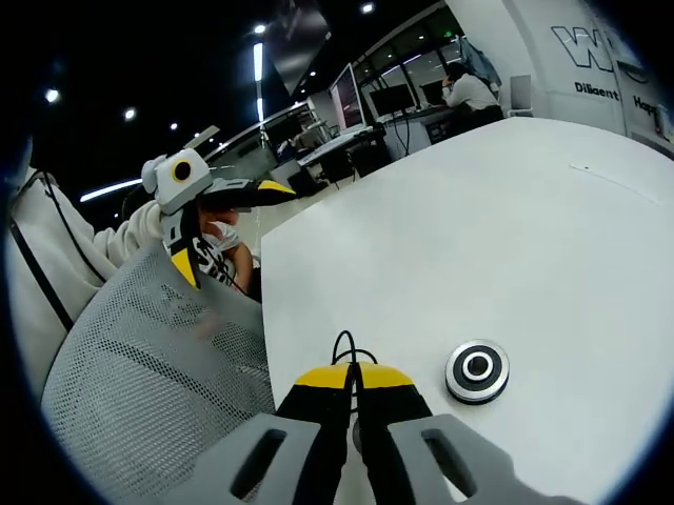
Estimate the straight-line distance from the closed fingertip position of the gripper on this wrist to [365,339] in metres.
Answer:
0.060

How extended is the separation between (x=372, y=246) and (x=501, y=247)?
0.537ft

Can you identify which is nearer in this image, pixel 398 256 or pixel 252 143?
pixel 398 256

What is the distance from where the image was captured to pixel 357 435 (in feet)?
0.338

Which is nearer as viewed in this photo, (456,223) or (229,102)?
(456,223)

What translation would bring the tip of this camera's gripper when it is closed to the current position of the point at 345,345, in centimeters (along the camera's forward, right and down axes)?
(6.2, -0.4, 1.5)

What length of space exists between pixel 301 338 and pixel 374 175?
18.82 inches

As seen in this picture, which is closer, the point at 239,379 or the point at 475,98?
the point at 239,379

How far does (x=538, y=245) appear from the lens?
165mm

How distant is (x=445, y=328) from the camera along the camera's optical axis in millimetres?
157

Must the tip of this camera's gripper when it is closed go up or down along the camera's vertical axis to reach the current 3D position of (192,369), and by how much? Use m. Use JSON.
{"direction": "down", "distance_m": 0.043}

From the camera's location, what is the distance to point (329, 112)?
4.134 meters

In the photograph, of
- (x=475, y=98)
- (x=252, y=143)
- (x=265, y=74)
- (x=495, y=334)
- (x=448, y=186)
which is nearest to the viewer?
(x=495, y=334)

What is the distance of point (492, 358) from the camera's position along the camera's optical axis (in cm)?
10.3

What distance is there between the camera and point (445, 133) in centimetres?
170.8

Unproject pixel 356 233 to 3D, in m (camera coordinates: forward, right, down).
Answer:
(0.346, 0.016, -0.040)

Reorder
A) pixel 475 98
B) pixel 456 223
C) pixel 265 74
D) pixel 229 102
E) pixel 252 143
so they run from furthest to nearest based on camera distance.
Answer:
1. pixel 252 143
2. pixel 229 102
3. pixel 265 74
4. pixel 475 98
5. pixel 456 223

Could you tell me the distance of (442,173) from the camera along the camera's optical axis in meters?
0.399

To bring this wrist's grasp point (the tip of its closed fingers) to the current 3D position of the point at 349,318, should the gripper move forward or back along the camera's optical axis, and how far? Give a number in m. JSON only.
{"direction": "forward", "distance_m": 0.087}

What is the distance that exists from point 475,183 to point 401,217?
0.482 feet

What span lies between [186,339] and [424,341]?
0.738 feet

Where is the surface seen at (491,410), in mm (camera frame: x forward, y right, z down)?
(91, 89, 94)

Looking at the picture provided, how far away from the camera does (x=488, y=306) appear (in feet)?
0.498

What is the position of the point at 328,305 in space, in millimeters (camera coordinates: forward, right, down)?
(240, -20, 51)

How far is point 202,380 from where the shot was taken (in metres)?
0.155

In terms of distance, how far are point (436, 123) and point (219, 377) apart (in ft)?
7.321

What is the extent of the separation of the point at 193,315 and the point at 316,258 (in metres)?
0.195
